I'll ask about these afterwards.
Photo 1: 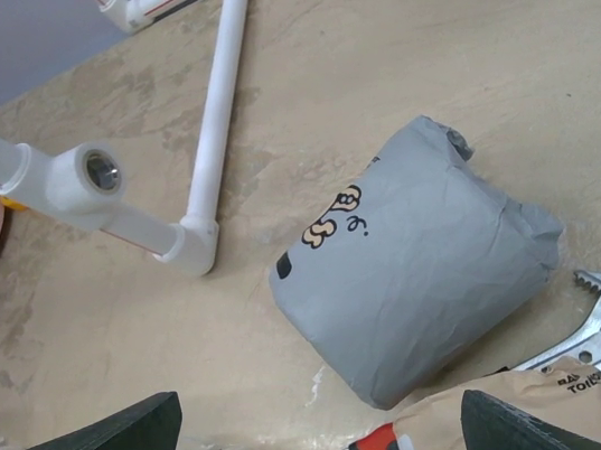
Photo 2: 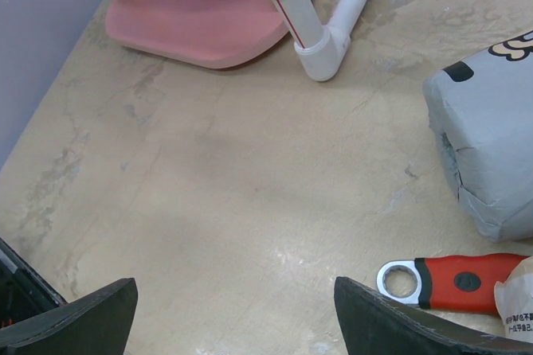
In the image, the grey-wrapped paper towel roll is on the right.
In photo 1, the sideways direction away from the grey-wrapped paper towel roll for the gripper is left.
